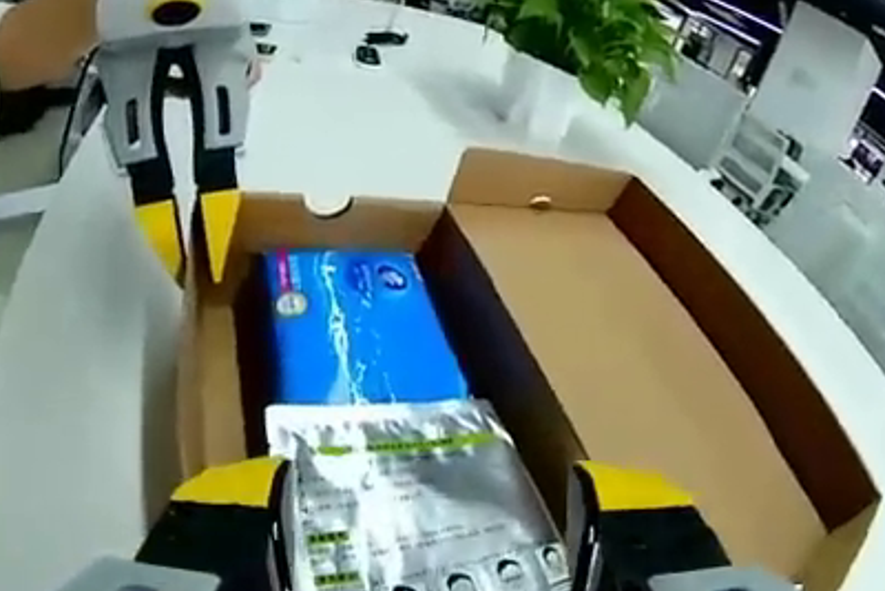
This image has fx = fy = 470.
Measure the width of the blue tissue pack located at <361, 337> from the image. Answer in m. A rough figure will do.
approx. 0.09m
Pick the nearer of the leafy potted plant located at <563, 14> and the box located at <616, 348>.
the box
